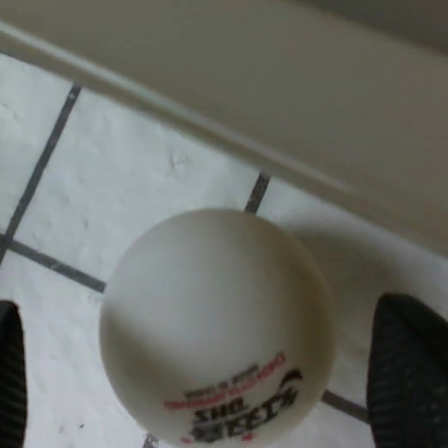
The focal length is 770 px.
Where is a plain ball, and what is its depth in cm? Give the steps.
Pixel: (218, 312)
Endpoints: (100, 328), (332, 328)
Apparent span = 332 - 100 = 232 px
True span ≈ 3.6 cm
Depth = focal length · true span / apparent span = 770 · 3.6 / 232 = 11.9 cm
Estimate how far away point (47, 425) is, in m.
0.156
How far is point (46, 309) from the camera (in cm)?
16.1
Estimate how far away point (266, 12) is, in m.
0.068
